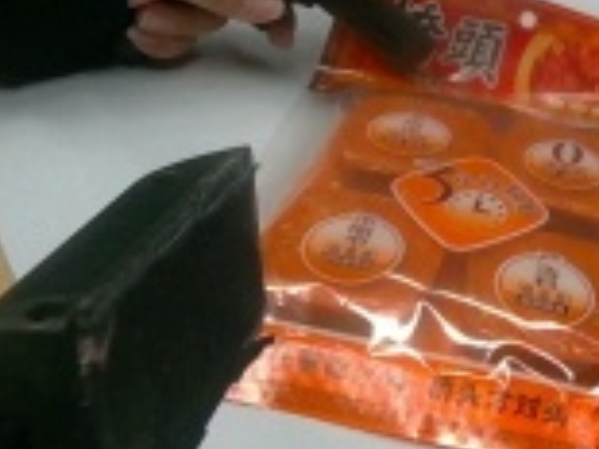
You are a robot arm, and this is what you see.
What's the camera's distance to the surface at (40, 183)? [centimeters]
I'd say 37.2 centimeters.
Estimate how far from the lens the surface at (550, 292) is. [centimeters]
It's roughly 28.1 centimeters from the lens.
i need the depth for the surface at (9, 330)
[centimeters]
It's about 6.9 centimeters away.
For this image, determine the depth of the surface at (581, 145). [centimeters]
Approximately 35.1 centimeters.
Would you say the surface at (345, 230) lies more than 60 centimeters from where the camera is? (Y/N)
N
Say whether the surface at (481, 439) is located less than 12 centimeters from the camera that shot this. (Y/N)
N
